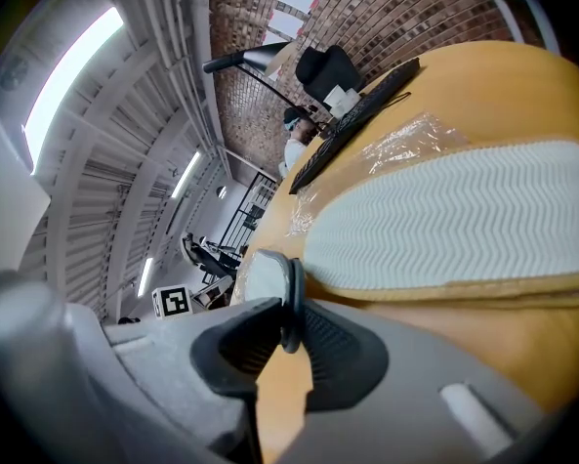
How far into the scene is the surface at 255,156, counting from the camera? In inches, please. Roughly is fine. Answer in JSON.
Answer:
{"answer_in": 154}
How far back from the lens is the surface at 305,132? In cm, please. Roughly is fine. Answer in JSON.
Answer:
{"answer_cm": 104}
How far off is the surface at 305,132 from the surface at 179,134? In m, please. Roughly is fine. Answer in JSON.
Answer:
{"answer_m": 2.64}
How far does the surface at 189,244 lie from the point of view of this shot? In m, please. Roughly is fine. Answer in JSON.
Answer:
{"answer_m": 1.43}
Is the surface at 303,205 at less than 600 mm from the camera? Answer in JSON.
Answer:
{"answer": true}
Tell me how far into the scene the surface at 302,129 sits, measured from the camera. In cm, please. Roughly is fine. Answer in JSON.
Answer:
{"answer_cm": 102}
